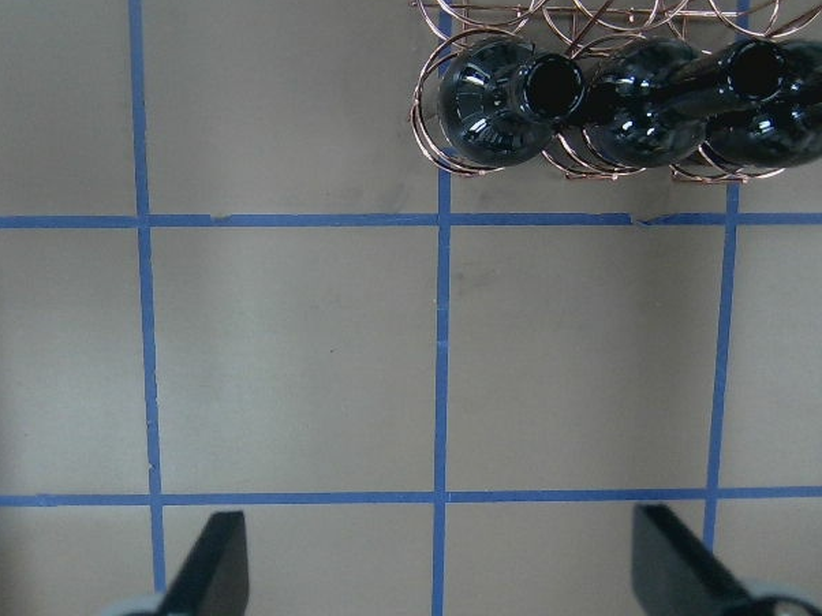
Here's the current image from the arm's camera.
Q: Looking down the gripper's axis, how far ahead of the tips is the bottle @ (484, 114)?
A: 19.3 cm
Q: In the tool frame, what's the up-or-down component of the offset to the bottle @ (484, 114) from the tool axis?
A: 13.0 cm up
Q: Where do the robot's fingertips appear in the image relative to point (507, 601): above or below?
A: above
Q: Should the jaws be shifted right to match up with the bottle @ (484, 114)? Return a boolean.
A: true
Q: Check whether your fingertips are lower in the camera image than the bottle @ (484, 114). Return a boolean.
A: true
